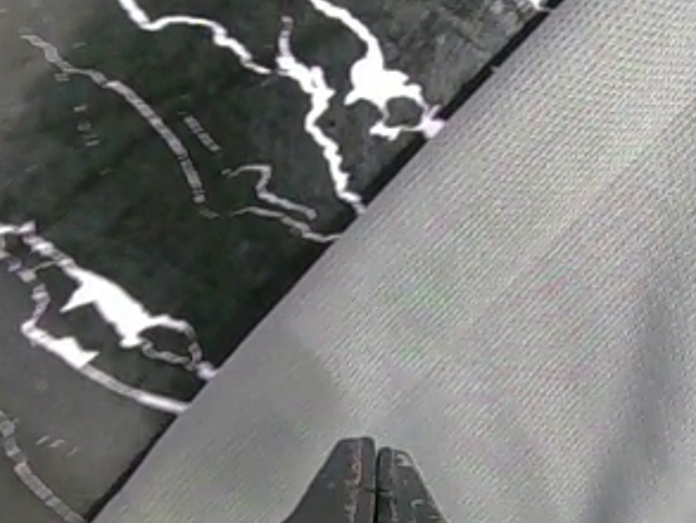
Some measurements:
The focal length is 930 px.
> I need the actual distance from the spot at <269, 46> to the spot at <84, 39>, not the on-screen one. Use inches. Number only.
1.3
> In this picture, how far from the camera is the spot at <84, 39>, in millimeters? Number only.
170
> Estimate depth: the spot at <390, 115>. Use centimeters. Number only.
17.3
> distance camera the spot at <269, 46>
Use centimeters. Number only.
17.0
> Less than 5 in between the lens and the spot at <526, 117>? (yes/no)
No.
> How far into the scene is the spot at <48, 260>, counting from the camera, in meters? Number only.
0.178
